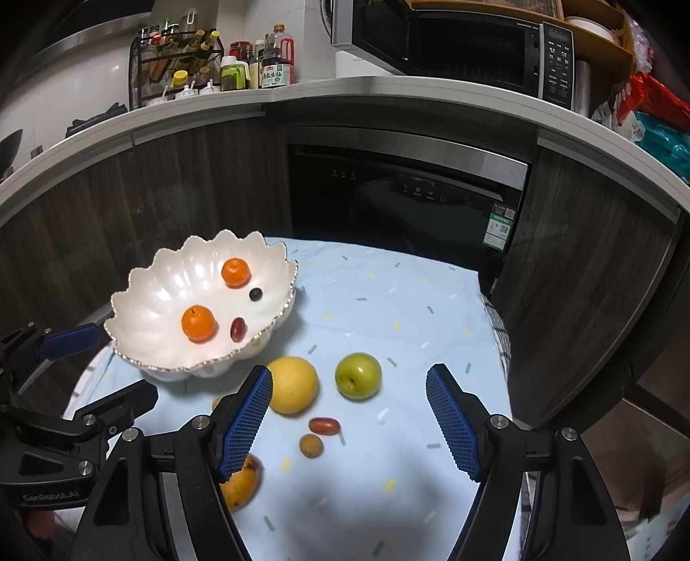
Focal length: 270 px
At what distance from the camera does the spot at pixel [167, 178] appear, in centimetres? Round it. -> 45
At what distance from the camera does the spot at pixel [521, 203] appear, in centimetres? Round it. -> 37
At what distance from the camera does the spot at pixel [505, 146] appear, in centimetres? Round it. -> 33
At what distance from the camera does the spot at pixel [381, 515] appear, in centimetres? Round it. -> 17
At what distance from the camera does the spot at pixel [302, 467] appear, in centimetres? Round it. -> 21
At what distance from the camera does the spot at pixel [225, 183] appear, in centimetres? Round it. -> 58
